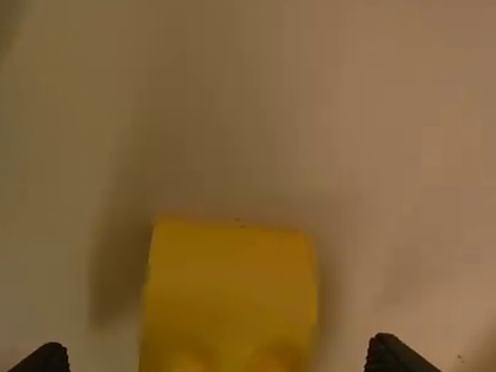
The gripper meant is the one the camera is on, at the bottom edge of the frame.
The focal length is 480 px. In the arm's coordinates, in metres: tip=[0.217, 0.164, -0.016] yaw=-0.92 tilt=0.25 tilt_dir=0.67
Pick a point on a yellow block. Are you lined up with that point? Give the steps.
Yellow block: pixel (233, 291)
Where the gripper would land: (218, 365)
Gap right in the picture ~ 0.003 m
Gap up in the picture ~ 0.018 m
Picture right, in the arm's axes = (cos(yaw), sin(yaw)) = (cos(-0.92), sin(-0.92)) = (0.606, -0.796)
Picture up, in the arm's axes = (-sin(yaw), cos(yaw)) = (0.796, 0.606)
Move = gap right * picture right + gap up * picture up = 0.003 * (0.606, -0.796) + 0.018 * (0.796, 0.606) = (0.016, 0.009) m
Target = tip + move = (0.217, 0.164) + (0.016, 0.009) = (0.233, 0.173) m
Distance to move = sqrt(0.016**2 + 0.009**2) = 0.018 m
Lined up (within 0.02 m)? 0.018 < 0.02, so yes
